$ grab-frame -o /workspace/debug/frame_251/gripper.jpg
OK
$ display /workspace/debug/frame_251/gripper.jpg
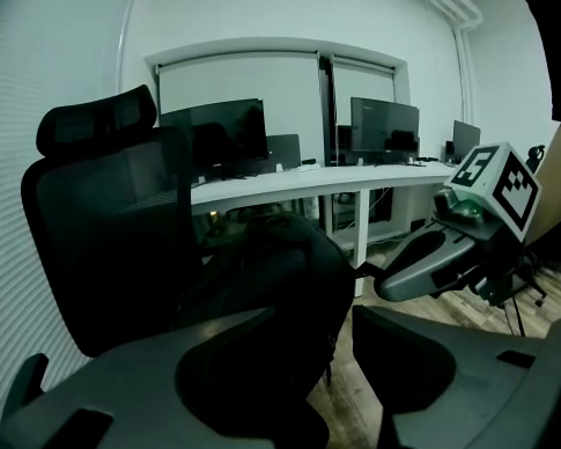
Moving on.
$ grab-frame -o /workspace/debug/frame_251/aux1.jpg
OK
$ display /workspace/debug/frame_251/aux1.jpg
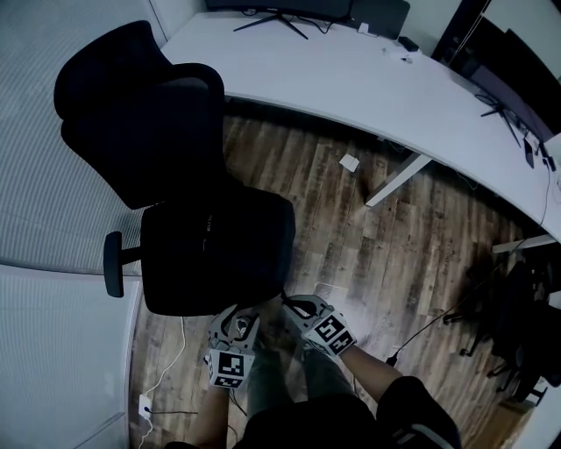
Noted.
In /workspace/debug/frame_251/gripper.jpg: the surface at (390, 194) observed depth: 174.4 centimeters
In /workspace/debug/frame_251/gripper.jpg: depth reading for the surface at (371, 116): 98.7 centimeters
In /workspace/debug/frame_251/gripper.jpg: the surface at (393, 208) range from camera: 174.3 centimeters
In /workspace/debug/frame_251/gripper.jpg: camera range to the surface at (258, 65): 112.5 centimeters
